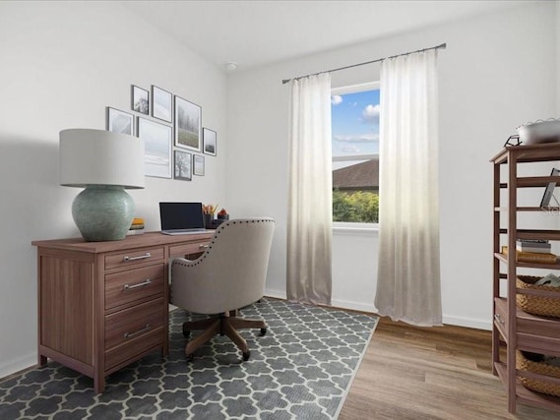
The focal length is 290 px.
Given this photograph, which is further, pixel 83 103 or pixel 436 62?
pixel 436 62

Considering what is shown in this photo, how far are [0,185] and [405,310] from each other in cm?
303

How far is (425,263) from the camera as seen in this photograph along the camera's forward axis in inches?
98.4

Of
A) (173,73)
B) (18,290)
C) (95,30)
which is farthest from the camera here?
(173,73)

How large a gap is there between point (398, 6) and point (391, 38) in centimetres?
42

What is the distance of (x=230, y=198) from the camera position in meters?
3.59

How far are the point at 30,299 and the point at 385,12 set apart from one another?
334cm

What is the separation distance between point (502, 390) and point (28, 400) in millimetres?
2506

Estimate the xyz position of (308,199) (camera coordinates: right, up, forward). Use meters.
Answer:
(0.29, 0.11, 3.01)

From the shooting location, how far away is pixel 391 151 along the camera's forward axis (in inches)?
103

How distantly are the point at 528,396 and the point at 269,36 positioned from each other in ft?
10.5

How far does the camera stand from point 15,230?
5.90ft

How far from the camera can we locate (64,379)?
1708 millimetres

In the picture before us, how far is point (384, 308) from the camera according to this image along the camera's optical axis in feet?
8.72

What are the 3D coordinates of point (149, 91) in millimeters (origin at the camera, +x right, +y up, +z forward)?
(-1146, 1034, 2595)

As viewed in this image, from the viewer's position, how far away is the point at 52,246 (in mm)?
1688

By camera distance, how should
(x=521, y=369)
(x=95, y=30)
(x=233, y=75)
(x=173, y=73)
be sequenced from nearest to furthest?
(x=521, y=369)
(x=95, y=30)
(x=173, y=73)
(x=233, y=75)

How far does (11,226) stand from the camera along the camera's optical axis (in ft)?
5.85

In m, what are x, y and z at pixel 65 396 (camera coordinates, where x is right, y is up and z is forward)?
(-1.12, -0.97, 1.55)

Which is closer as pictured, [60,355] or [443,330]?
[60,355]

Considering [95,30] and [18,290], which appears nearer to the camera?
[18,290]

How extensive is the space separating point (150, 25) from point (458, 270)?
136 inches

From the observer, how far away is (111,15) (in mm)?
2302
